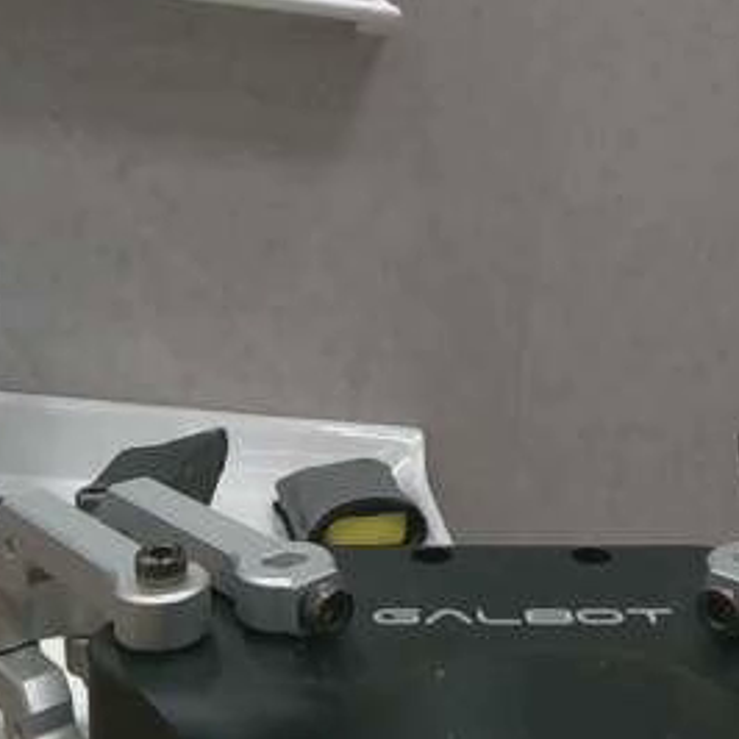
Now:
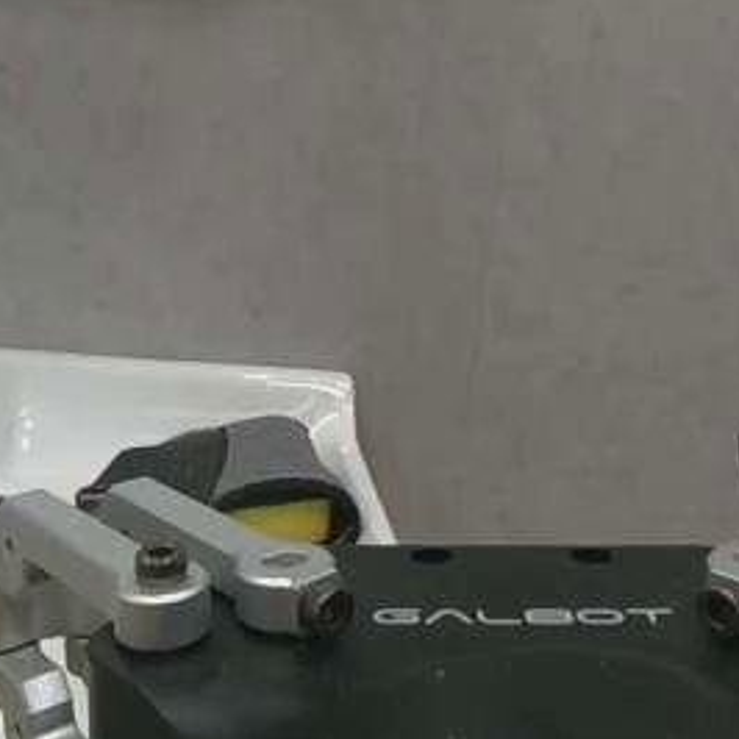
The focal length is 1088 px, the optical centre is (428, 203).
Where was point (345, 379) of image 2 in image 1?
[420, 432]
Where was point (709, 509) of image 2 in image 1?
[700, 539]
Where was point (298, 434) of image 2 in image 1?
[384, 472]
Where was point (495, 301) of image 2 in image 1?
[531, 375]
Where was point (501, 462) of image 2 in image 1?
[536, 498]
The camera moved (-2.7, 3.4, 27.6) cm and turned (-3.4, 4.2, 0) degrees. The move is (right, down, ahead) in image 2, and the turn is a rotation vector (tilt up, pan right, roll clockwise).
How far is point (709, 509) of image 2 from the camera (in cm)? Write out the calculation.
Same point in image 1: (700, 539)
Lens distortion: small
Corrected for the turn = (700, 539) rotated by (3.4, -4.2, 0) degrees = (613, 465)
Shift in x = 613 - 709 = -96 px
Pixels from centre = 613 - 428 = 185 px
Depth = (focal length · move right - pixels from centre · move ahead) / shift = (1088 · (-2.7) - 185 · 27.6) / (-96) = (-2937.6 - 5106) / (-96) = -8043.6 / (-96) = 83.8 cm
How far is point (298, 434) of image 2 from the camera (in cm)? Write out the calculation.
Same point in image 1: (384, 472)
Lens distortion: small
Corrected for the turn = (384, 472) rotated by (3.4, -4.2, 0) degrees = (305, 406)
Shift in y = 406 - 434 = -28 px
Pixels from centre = 406 - 203 = 203 px
Depth = (focal length · move down - pixels from centre · move ahead) / shift = (1088 · 3.4 - 203 · 27.6) / (-28) = (3699.2 - 5602.8) / (-28) = -1903.6 / (-28) = 68.0 cm
